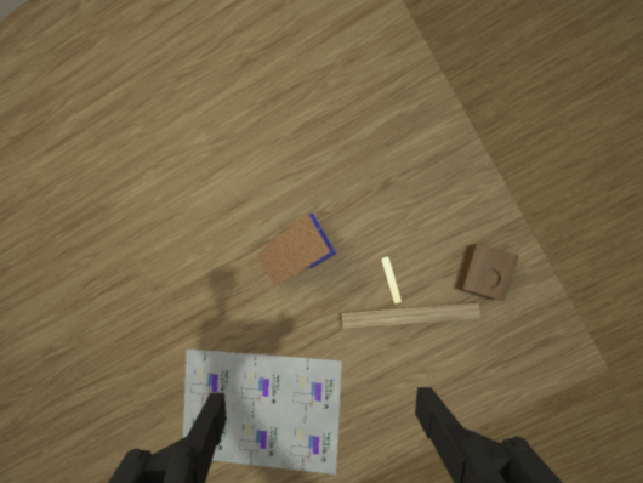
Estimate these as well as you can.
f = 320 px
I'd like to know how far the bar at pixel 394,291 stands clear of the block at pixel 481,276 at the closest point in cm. 10 cm
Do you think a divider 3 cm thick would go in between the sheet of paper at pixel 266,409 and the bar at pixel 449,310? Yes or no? Yes
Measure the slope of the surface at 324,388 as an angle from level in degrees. 0°
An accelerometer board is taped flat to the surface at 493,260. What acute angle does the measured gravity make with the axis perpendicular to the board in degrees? 0°
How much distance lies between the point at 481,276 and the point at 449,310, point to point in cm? 8 cm
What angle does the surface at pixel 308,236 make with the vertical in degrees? 48°
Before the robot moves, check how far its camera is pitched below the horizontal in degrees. 85°
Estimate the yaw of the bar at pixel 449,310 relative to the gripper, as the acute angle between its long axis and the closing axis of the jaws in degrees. 4°
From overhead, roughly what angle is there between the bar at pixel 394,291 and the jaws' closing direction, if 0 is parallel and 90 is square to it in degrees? 75°
